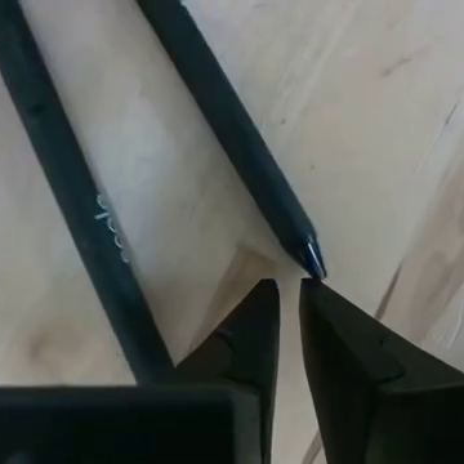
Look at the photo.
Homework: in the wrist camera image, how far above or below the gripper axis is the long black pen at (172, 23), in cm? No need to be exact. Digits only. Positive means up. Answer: +7
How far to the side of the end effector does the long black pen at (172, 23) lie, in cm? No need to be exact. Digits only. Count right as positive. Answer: -3
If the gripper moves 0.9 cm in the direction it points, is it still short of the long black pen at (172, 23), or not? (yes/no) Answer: Yes
